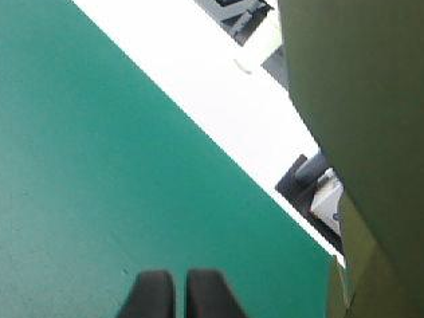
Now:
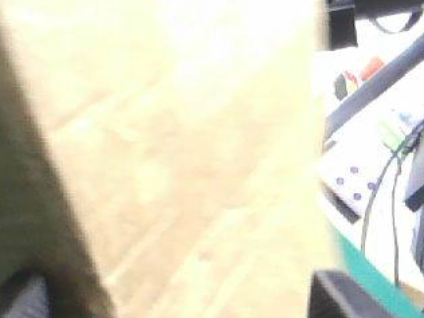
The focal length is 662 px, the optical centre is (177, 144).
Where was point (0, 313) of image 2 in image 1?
on the gripper
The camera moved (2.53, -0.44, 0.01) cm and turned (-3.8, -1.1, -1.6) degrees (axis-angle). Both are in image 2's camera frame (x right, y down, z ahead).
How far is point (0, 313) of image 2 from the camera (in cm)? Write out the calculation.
In image 1: it moves with the camera, so can't triangulate
Estimated depth ≈ 9.7 cm
